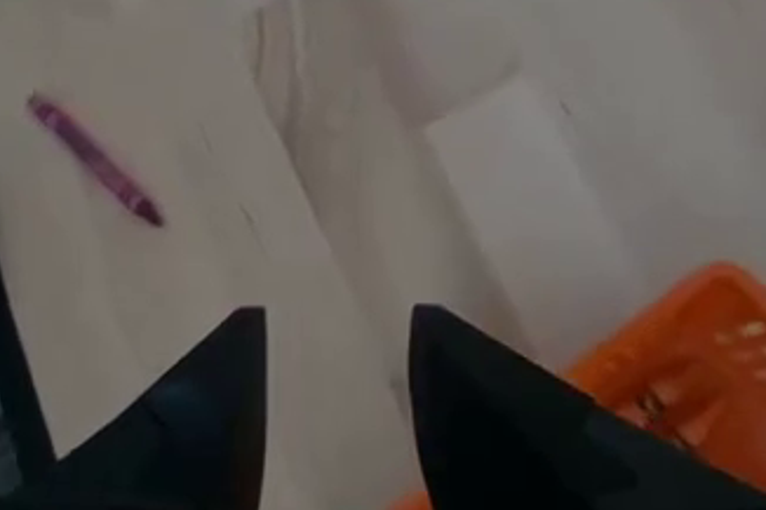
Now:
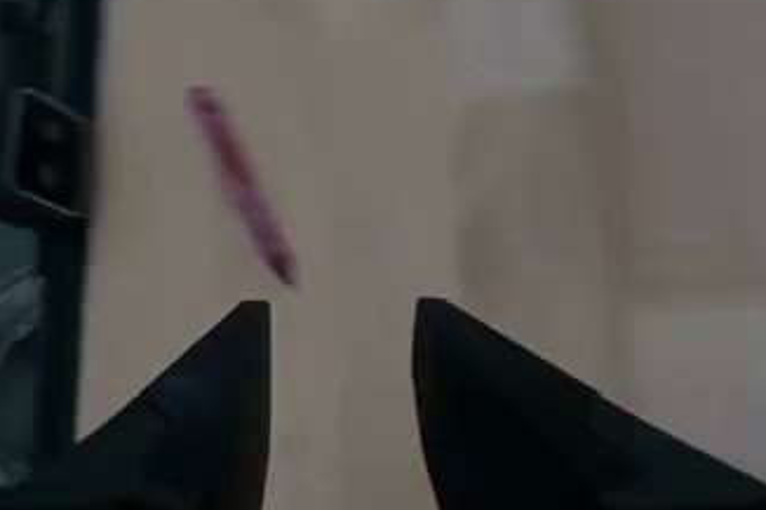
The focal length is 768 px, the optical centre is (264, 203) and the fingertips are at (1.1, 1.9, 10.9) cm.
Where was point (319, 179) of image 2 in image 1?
[153, 130]
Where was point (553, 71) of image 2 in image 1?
out of view
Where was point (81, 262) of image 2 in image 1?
[0, 283]
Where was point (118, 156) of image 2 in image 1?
out of view
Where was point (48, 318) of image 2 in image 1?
out of view
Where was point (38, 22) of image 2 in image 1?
out of view
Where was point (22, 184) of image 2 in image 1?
out of view
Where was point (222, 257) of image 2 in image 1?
[101, 228]
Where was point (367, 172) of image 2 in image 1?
[188, 106]
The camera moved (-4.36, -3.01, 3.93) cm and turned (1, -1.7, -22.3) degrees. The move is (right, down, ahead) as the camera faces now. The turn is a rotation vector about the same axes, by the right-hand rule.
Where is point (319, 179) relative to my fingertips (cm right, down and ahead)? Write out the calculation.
In image 1: (153, 130)
Lens distortion: small
Without the rotation = (153, 130) rotated by (-1, 1.7, 22.3) degrees = (209, 111)
Parallax in x = 209 − 319 = -110 px
Pixels from centre = 209 − 264 = -55 px
Depth = (focal length × move right − pixels from centre × move ahead) ÷ parallax = (768 × (-4.36) − (-55) × 3.93) ÷ (-110) = (-3348.48 − (-216.15)) ÷ (-110) = -3132.33 ÷ (-110) = 28.5 cm
Right of the camera = (x − centre x) × depth ÷ focal length = (319 − 264) × 28.5 ÷ 768 = 2.0 cm
Down from the camera = (y − centre y) × depth ÷ focal length = (179 − 203) × 28.5 ÷ 768 = -0.9 cm
Offset = (right, down, depth) − fingertips = (2.0, -0.9, 28.5) − (1.1, 1.9, 10.9) = (0.9, -2.8, 17.6) cm
If I closed now, would that point be between the fingertips? no
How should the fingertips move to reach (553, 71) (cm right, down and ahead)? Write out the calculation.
In image 1: out of view, so can't triangulate
Estimated depth ≈ 27.1 cm
Right of the camera = (x − centre x) × depth ÷ focal length = (553 − 264) × 27.1 ÷ 768 = 10.2 cm
Down from the camera = (y − centre y) × depth ÷ focal length = (71 − 203) × 27.1 ÷ 768 = -4.7 cm
Offset = (right, down, depth) − fingertips = (10.2, -4.7, 27.1) − (1.1, 1.9, 10.9) = (9.1, -6.6, 16.2) cm
If I closed now, would that point be between the fingertips? no
